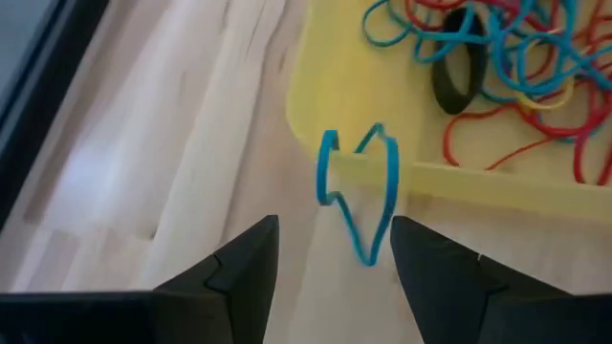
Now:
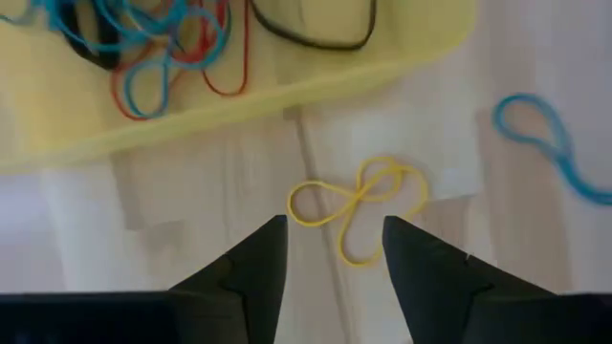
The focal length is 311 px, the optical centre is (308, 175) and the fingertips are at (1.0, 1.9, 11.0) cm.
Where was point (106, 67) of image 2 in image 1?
[447, 111]
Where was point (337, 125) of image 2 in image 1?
out of view
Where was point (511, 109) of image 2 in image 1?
out of view
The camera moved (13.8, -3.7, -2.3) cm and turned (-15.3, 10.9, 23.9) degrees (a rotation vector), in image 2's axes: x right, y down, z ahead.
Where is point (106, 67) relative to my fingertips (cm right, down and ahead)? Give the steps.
Match in image 1: (447, 111)
Lens distortion: small
With the camera's turn undone = (447, 111) rotated by (15.3, -10.9, -23.9) degrees = (337, -18)
Parallax in x = 337 − 106 = 231 px
Pixels from centre = 337 − 308 = 29 px
Depth = (focal length × move right − pixels from centre × move ahead) ÷ parallax = (311 × 13.8 − 29 × (-2.3)) ÷ 231 = (4291.8 − (-66.7)) ÷ 231 = 4358.5 ÷ 231 = 18.9 cm
Right of the camera ≈ -12.5 cm
Down from the camera ≈ -6.6 cm
Offset = (right, down, depth) − fingertips = (-12.5, -6.6, 18.9) − (1.0, 1.9, 11.0) = (-13.5, -8.5, 7.9) cm
Between the fingers? no
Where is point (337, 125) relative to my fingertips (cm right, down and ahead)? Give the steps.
Match in image 1: out of view, so can't triangulate
Estimated depth ≈ 18.7 cm
Right of the camera = (x − centre x) × depth ÷ focal length = (337 − 308) × 18.7 ÷ 311 = 1.7 cm
Down from the camera = (y − centre y) × depth ÷ focal length = (125 − 175) × 18.7 ÷ 311 = -3.0 cm
Offset = (right, down, depth) − fingertips = (1.7, -3.0, 18.7) − (1.0, 1.9, 11.0) = (0.7, -4.9, 7.7) cm
Between the fingers? no
